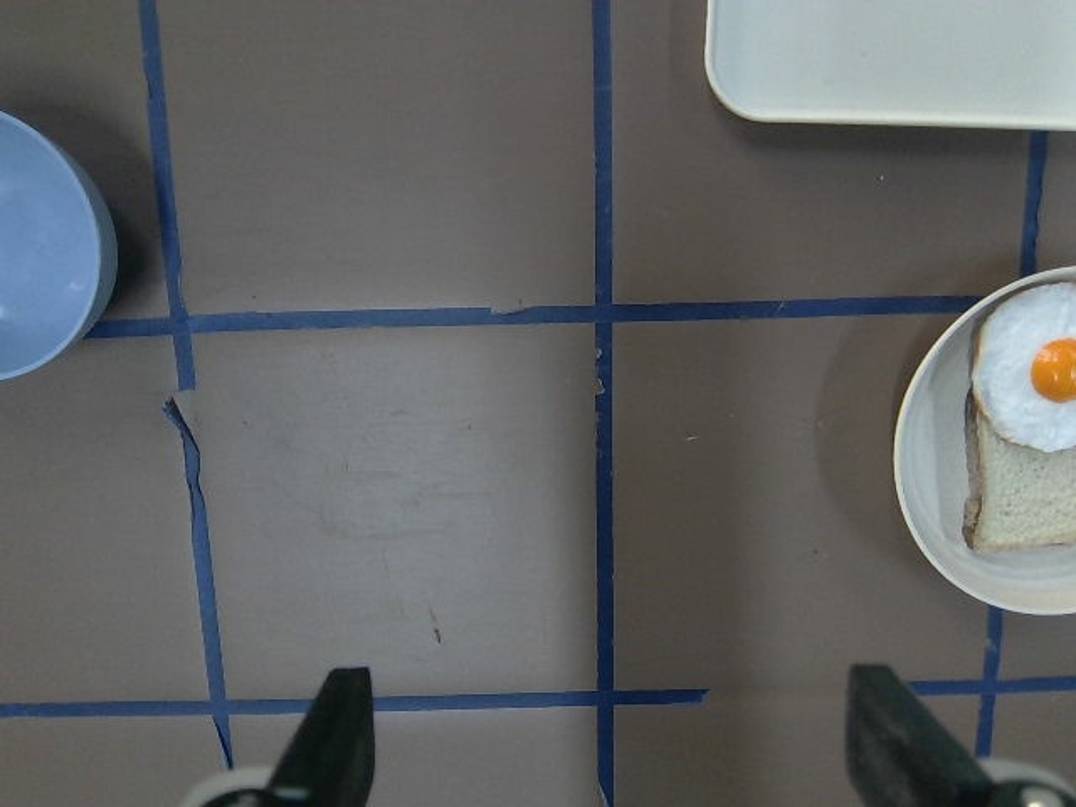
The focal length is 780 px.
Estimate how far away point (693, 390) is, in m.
0.452
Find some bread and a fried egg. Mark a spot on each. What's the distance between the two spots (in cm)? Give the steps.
Bread: at (1021, 503), depth ≈ 44.9 cm
Fried egg: at (1026, 357), depth ≈ 42.4 cm
Difference across the image ≈ 8.4 cm
Depth difference = 44.9 − 42.4 = 2.5 cm
Total distance = √(difference across the image² + depth difference²) = √(8.4² + 2.5²) = 8.8 cm
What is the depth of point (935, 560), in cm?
44.1
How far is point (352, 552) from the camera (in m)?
0.467
